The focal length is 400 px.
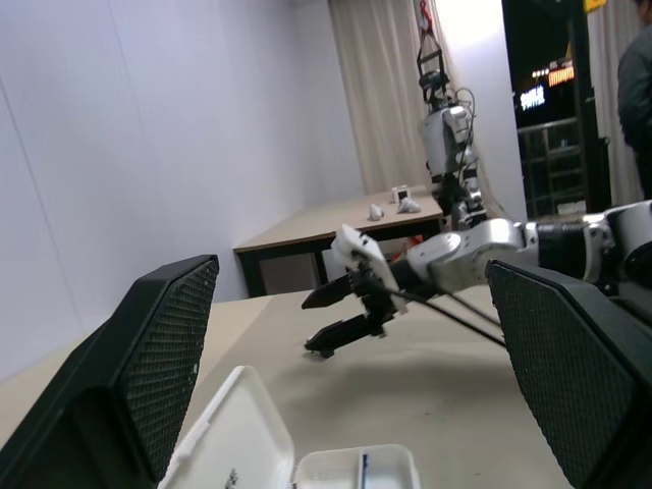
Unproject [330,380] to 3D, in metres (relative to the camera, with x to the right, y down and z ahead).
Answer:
(0.007, 0.151, 0.450)

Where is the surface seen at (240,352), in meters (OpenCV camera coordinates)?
(-0.118, 0.153, 0.572)

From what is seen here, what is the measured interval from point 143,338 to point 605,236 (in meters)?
0.383

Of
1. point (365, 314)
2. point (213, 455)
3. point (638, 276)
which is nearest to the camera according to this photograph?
point (213, 455)

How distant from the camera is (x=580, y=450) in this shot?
0.220 ft

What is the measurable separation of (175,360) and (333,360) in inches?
17.22

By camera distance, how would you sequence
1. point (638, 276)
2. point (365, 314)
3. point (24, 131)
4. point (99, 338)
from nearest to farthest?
point (99, 338) < point (638, 276) < point (365, 314) < point (24, 131)

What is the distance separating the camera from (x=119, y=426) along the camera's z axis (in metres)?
0.060

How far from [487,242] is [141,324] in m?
0.348

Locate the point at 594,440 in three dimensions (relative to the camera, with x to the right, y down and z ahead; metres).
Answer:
(0.043, 0.031, 0.063)

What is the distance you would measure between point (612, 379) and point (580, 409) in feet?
0.034

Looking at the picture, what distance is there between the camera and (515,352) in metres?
0.090

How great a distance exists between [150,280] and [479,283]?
36.5 cm

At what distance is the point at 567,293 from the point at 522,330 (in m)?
0.017

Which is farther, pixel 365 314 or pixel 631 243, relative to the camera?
pixel 365 314

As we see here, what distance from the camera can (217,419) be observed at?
231 millimetres

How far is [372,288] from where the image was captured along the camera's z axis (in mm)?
394

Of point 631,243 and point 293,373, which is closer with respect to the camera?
point 631,243

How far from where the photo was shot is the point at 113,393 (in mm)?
57

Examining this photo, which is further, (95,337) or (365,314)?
(365,314)

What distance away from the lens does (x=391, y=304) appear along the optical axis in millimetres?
403

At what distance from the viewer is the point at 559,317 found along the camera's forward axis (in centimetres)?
7.2

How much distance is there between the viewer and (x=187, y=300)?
81 mm
